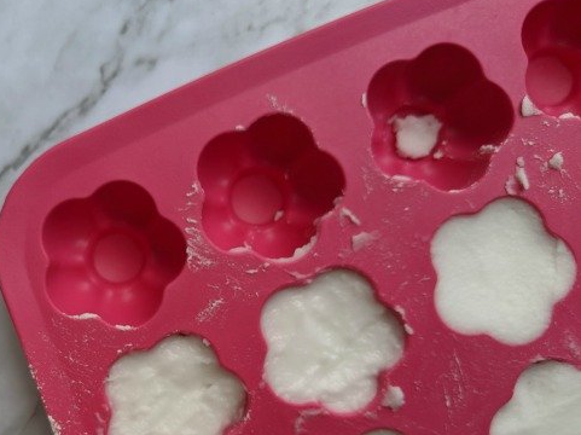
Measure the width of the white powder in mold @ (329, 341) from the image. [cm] I'd say 3.1 cm.
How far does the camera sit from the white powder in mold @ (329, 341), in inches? Close to 10.2 in.
